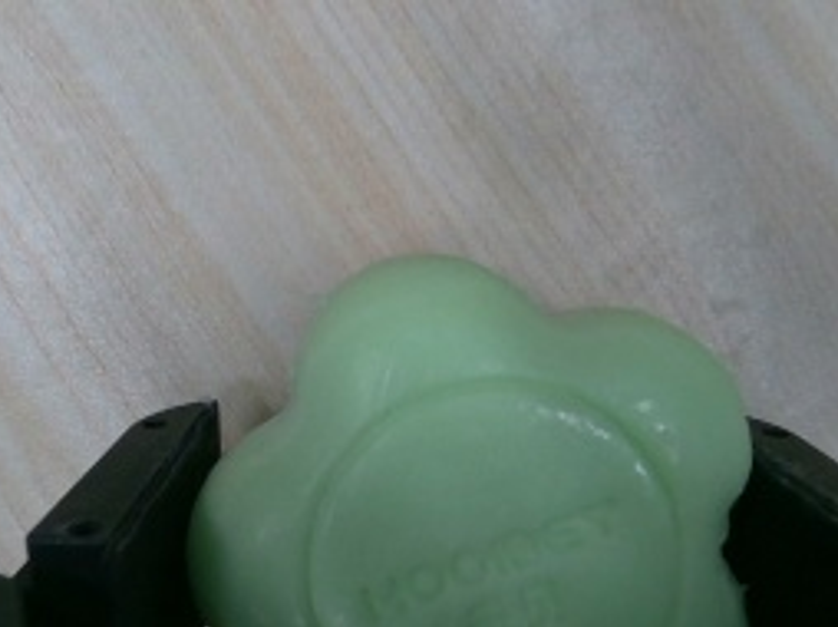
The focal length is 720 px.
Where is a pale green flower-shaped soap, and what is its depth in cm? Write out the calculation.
Pixel: (456, 569)
Edge pixels: (196, 524), (724, 524)
Size in pixels = 724 - 196 = 528 px
Real size ≈ 5.3 cm
Distance = focal length · real size / size in pixels = 720 · 5.3 / 528 = 7.2 cm
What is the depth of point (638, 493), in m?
0.068
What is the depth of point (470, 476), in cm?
6.6
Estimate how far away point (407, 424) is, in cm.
6.6
